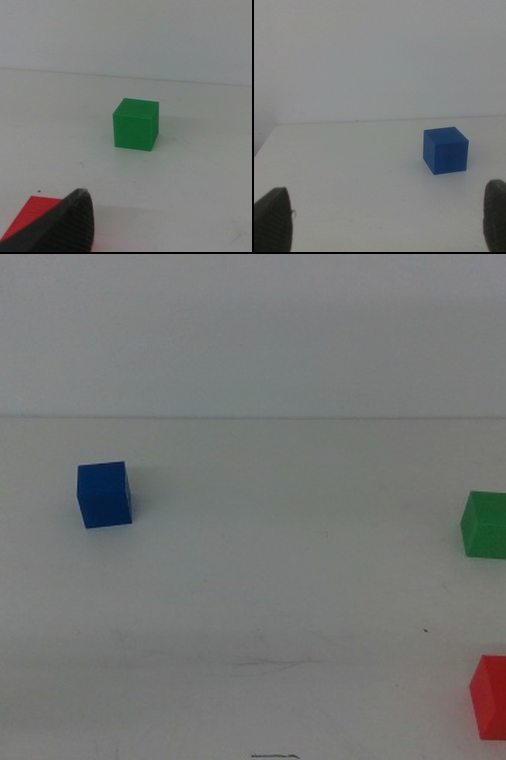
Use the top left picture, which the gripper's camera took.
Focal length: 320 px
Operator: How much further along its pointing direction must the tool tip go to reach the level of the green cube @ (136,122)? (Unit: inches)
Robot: About 10.7 inches.
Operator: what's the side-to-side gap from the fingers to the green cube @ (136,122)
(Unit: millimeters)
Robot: Left: 55 millimeters.
